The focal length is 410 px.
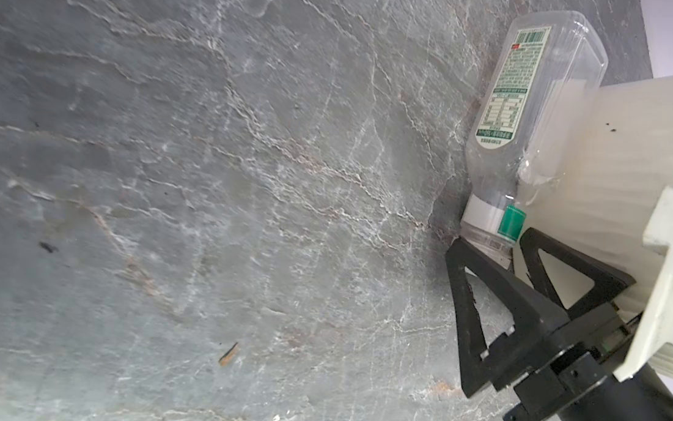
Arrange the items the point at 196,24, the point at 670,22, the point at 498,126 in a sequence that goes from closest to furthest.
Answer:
the point at 196,24
the point at 498,126
the point at 670,22

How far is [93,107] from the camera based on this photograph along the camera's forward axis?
0.546 feet

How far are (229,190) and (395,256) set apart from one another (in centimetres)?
10.4

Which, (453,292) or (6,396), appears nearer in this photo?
(6,396)

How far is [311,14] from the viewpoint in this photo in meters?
0.206

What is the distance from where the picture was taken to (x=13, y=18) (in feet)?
0.509

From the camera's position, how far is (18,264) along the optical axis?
160 mm

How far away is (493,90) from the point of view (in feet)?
0.886

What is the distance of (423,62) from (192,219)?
0.152 metres

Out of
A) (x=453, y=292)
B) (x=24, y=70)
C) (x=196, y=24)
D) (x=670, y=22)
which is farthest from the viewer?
(x=670, y=22)

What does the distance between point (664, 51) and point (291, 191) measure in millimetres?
544

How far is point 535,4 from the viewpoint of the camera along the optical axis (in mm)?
306

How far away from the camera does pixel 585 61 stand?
9.67 inches

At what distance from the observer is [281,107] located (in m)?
0.203

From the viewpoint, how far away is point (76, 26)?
163 mm

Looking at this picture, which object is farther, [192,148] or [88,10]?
[192,148]

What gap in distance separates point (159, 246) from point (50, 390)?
56mm

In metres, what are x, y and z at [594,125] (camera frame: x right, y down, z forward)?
(0.192, -0.061, 0.279)

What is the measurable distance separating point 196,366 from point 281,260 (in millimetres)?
55

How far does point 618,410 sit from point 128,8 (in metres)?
0.257

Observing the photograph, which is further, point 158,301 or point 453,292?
point 453,292

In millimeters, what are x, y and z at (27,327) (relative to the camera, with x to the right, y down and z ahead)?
(-98, 37, 162)

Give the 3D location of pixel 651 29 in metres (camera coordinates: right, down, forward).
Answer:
(0.388, -0.213, 0.452)
